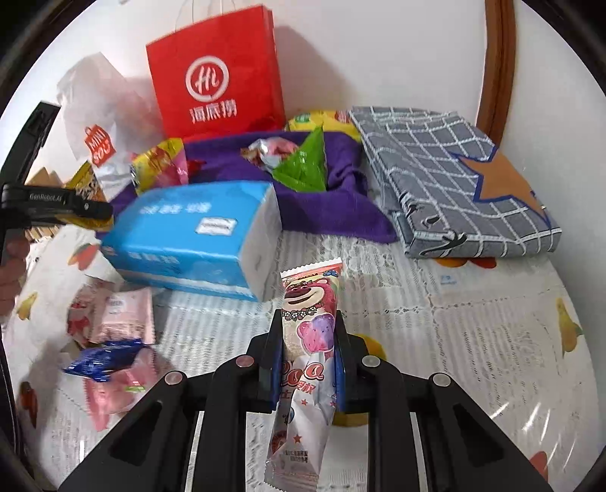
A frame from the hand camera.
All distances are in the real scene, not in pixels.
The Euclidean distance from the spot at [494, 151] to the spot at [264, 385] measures 45.3 centimetres.
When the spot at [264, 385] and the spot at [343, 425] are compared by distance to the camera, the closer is the spot at [264, 385].
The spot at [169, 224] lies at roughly 15.2 centimetres from the camera.
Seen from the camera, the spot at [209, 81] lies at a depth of 28.1 centimetres.
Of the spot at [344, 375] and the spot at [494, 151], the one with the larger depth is the spot at [494, 151].
